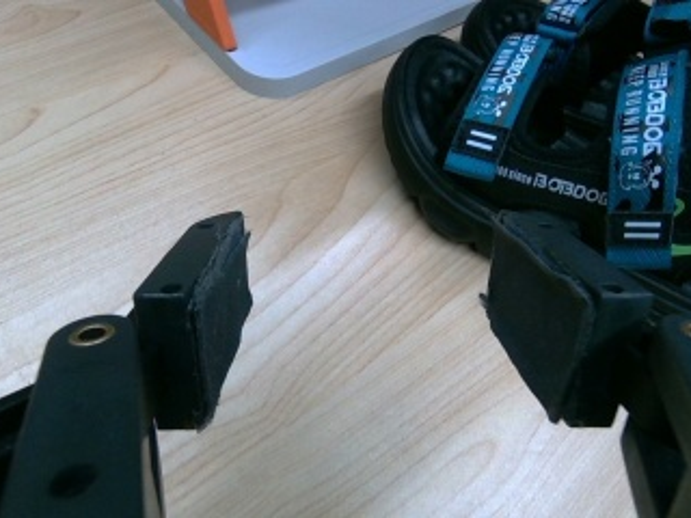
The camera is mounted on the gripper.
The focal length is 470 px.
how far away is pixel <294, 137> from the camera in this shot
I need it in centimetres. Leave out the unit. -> 22.6
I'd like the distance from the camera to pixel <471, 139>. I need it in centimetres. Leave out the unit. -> 17.8
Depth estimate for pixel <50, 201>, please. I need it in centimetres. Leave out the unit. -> 18.6
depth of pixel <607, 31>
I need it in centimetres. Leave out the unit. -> 20.2
